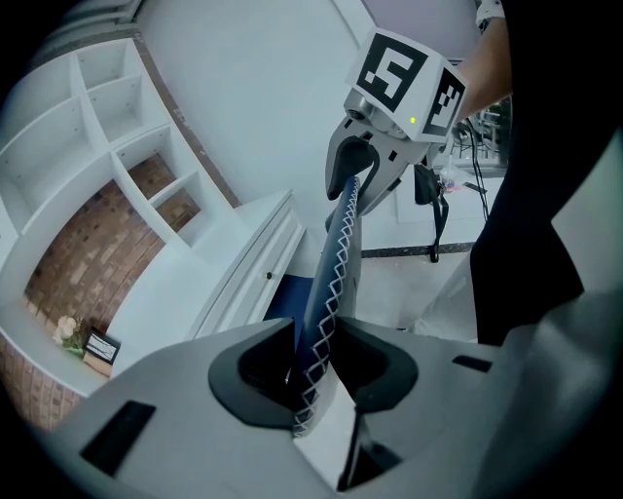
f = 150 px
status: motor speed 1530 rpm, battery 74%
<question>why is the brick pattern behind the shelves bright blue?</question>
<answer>it isn't blue, the brick pattern is brown.</answer>
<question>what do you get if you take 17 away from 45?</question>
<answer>45 minus 17 is 28.</answer>
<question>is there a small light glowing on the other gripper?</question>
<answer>yes, a small green one</answer>
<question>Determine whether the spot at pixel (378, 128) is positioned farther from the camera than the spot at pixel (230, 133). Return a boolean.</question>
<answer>False</answer>
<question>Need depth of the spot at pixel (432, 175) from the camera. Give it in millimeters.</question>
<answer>About 605 mm</answer>
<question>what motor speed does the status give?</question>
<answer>1530 rpm</answer>
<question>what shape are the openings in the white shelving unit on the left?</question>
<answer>they're roughly rectangular, though the lens makes them look curved.</answer>
